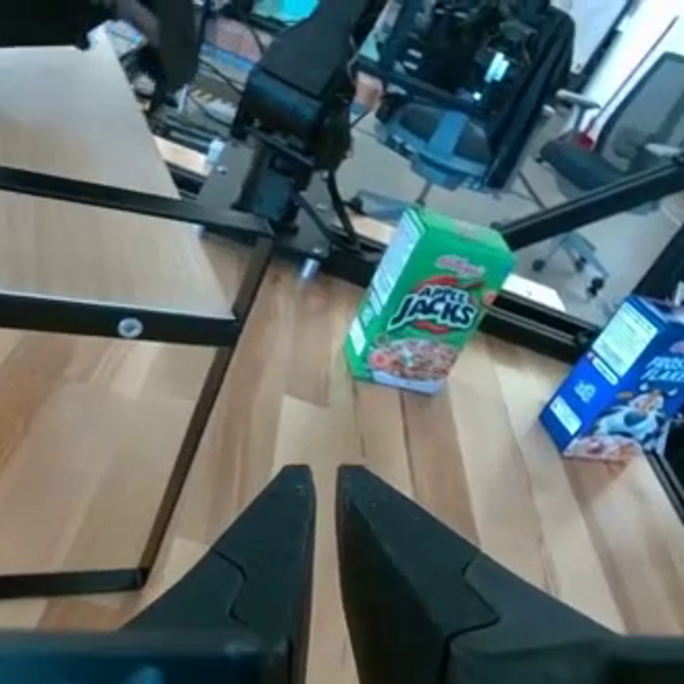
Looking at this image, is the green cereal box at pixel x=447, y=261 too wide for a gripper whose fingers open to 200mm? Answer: Nope
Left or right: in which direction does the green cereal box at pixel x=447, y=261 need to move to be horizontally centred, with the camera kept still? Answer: Left
